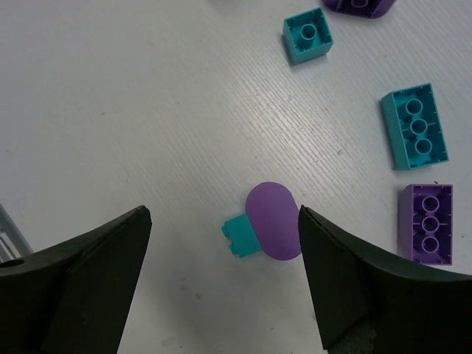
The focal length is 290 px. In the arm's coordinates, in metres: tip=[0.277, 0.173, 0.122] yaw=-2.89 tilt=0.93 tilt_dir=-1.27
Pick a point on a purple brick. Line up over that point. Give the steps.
Purple brick: pixel (425, 220)
Spot straight below the gripper: (237, 204)
Offset right in the image ≈ 0.154 m
Offset up in the image ≈ -0.011 m
Image right, in the arm's axes = (cos(yaw), sin(yaw)) = (cos(-2.89), sin(-2.89)) = (-0.969, -0.249)
Image up, in the arm's axes = (-sin(yaw), cos(yaw)) = (0.249, -0.969)
Move = offset right · image right + offset up · image up = 0.154 · (-0.969, -0.249) + (-0.011) · (0.249, -0.969) = (-0.152, -0.028) m
Target = tip + move = (0.277, 0.173) + (-0.152, -0.028) = (0.125, 0.145) m
Distance to move = √((-0.152)² + (-0.028)²) = 0.155 m
Lined up to begin with (within 0.02 m)? 0.155 ≥ 0.02, so no
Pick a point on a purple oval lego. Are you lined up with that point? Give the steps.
Purple oval lego: pixel (271, 206)
Spot straight below the gripper: (237, 204)
Offset right in the image ≈ 0.029 m
Offset up in the image ≈ 0.000 m
Image right, in the arm's axes = (cos(yaw), sin(yaw)) = (cos(-2.89), sin(-2.89)) = (-0.969, -0.249)
Image up, in the arm's axes = (-sin(yaw), cos(yaw)) = (0.249, -0.969)
Move = offset right · image right + offset up · image up = 0.029 · (-0.969, -0.249) + 0.000 · (0.249, -0.969) = (-0.028, -0.007) m
Target = tip + move = (0.277, 0.173) + (-0.028, -0.007) = (0.249, 0.166) m
Distance to move = √((-0.028)² + (-0.007)²) = 0.029 m
Lined up (within 0.02 m)? 0.029 ≥ 0.02, so no
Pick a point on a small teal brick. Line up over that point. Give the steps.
Small teal brick: pixel (410, 110)
Spot straight below the gripper: (237, 204)
Offset right in the image ≈ 0.144 m
Offset up in the image ≈ 0.080 m
Image right, in the arm's axes = (cos(yaw), sin(yaw)) = (cos(-2.89), sin(-2.89)) = (-0.969, -0.249)
Image up, in the arm's axes = (-sin(yaw), cos(yaw)) = (0.249, -0.969)
Move = offset right · image right + offset up · image up = 0.144 · (-0.969, -0.249) + 0.080 · (0.249, -0.969) = (-0.120, -0.113) m
Target = tip + move = (0.277, 0.173) + (-0.120, -0.113) = (0.157, 0.060) m
Distance to move = √((-0.120)² + (-0.113)²) = 0.165 m
Lined up to begin with (within 0.02 m)? 0.165 ≥ 0.02, so no
